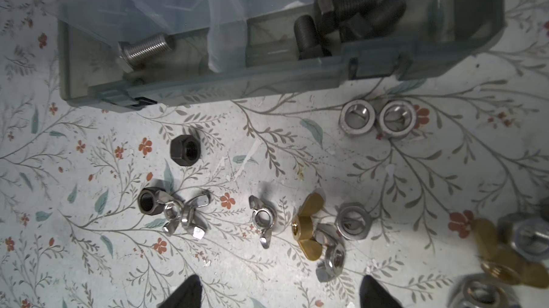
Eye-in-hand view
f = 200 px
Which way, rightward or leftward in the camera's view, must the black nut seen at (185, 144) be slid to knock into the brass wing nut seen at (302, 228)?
rightward
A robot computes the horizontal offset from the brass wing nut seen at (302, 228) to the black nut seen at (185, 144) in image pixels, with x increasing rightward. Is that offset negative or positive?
negative
